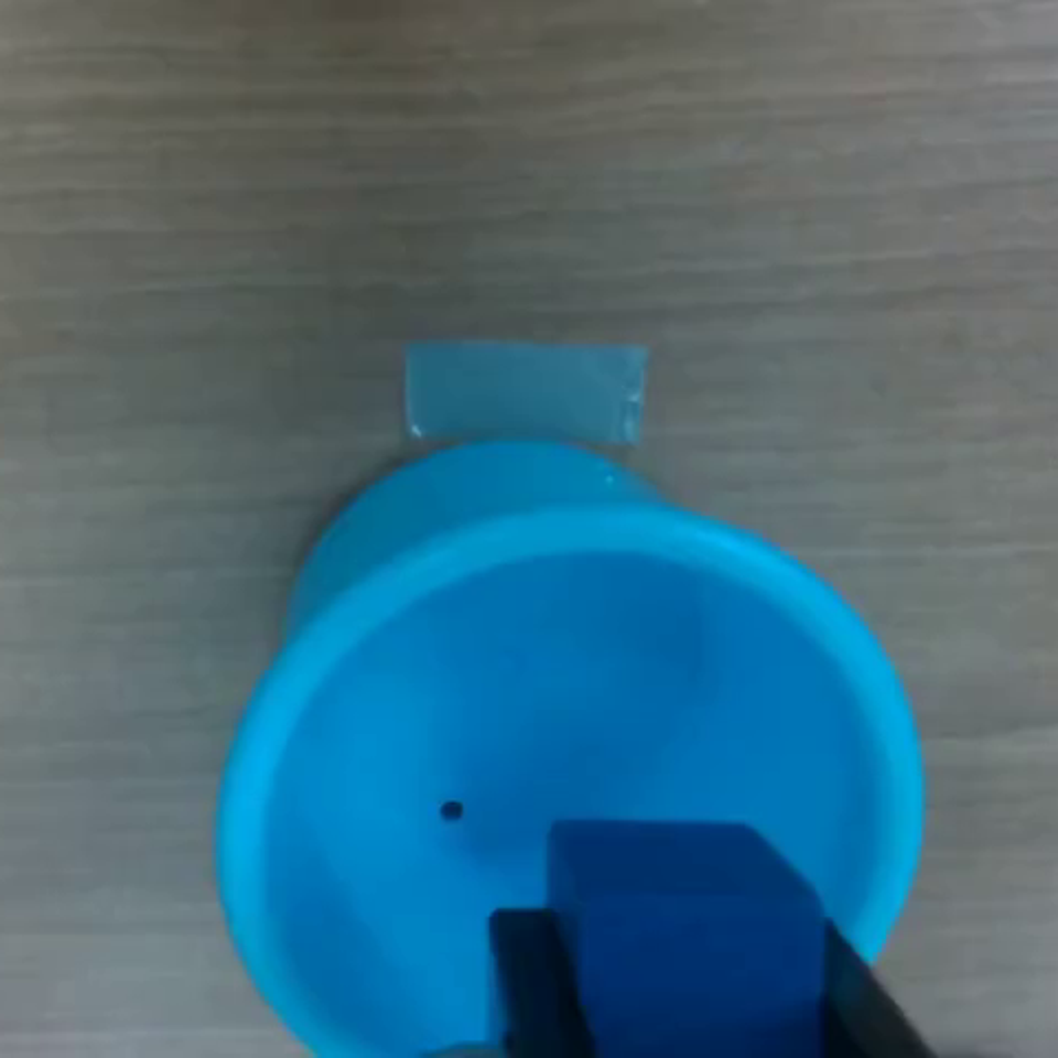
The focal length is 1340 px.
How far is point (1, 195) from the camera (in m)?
0.23
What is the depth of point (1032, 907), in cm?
28.7
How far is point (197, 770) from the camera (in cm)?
26.5
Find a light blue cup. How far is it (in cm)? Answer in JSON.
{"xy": [532, 644], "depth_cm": 25.7}
